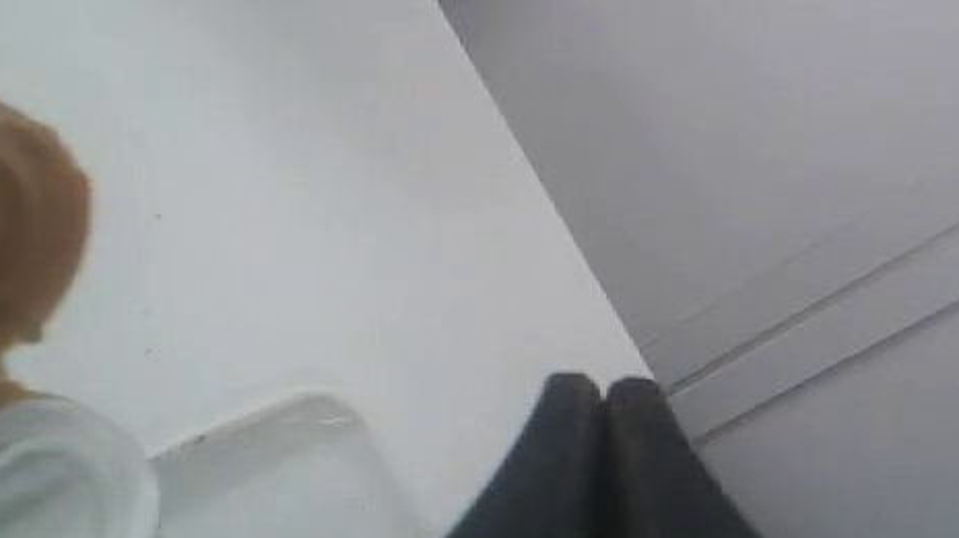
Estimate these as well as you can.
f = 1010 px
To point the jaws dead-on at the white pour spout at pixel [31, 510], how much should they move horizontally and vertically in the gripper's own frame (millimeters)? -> left: 71; down: 12
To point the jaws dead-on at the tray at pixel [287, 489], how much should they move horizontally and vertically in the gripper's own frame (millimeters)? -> left: 131; down: 202
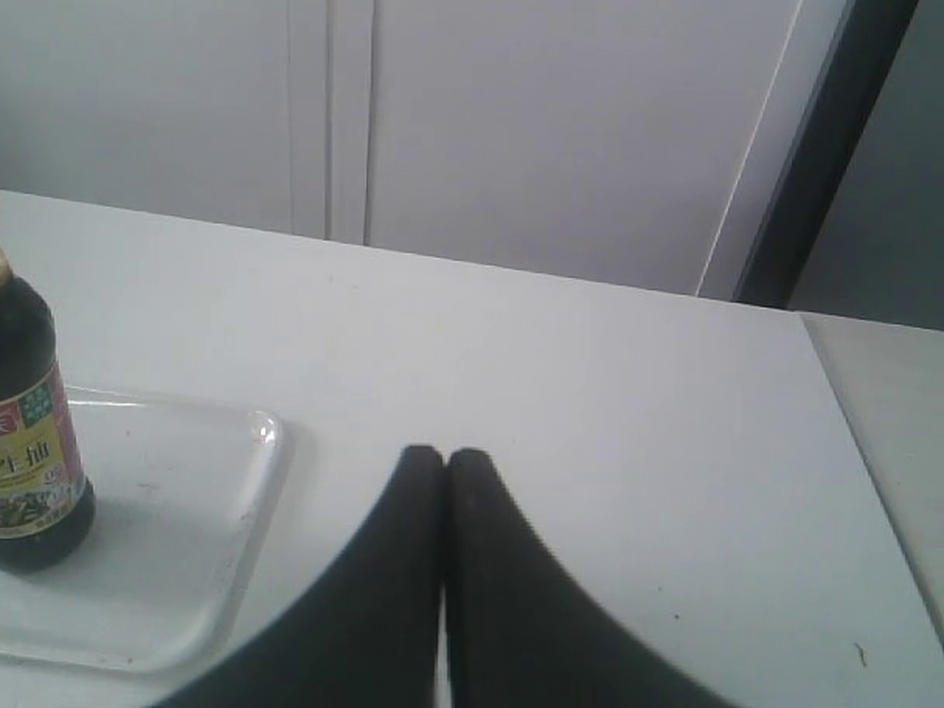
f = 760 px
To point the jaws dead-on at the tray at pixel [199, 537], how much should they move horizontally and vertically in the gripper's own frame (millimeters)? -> left: 145; down: 227
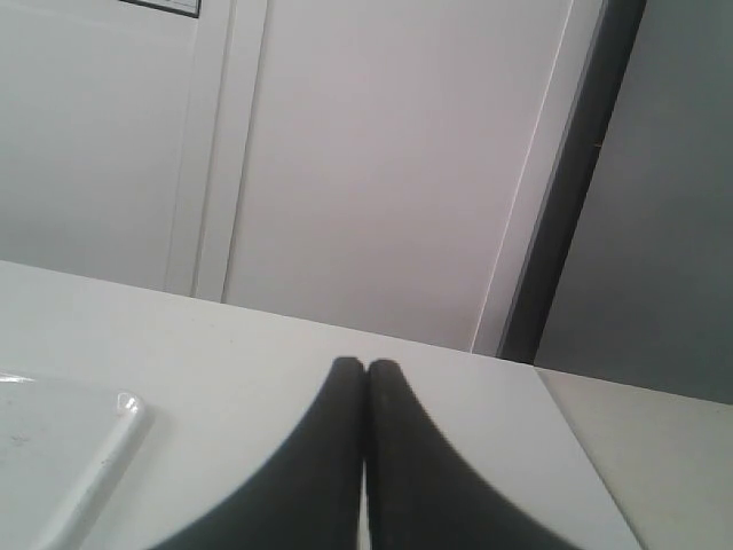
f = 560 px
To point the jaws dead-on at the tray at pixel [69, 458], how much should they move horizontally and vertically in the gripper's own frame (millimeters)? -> left: 216; down: 222
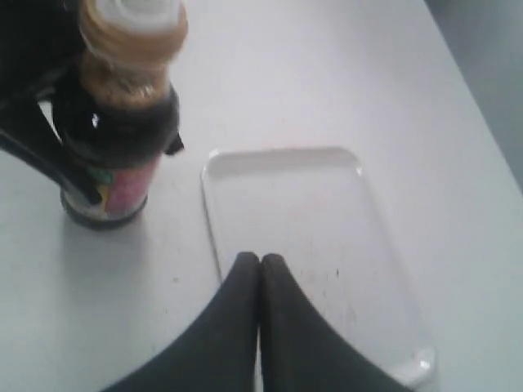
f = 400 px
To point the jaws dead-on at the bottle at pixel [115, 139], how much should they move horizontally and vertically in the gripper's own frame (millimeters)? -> left: 73; up: 18
